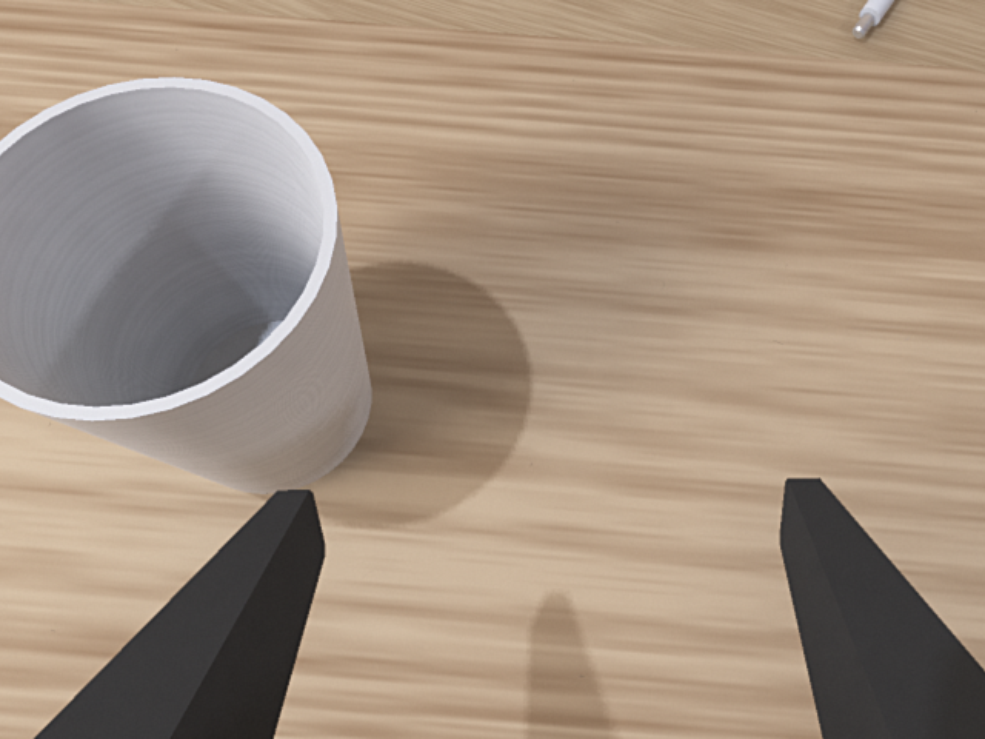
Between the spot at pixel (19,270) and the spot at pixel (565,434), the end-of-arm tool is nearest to the spot at pixel (565,434).
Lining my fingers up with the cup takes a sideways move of 12.0 cm to the left.
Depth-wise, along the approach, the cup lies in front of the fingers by 11.4 cm.
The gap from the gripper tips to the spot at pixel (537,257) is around 16.8 cm.
